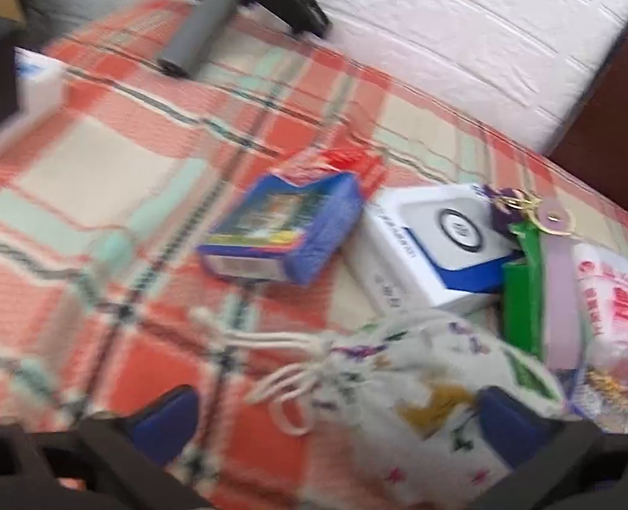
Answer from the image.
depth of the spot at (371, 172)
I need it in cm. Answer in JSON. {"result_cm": 22.9}
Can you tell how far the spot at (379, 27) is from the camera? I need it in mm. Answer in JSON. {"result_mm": 462}
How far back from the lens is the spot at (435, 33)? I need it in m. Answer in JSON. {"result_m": 0.451}
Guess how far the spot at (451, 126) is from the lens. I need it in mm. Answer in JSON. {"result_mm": 429}
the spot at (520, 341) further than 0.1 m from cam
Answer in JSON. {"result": true}
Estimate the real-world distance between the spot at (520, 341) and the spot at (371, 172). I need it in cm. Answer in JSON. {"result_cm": 12.0}
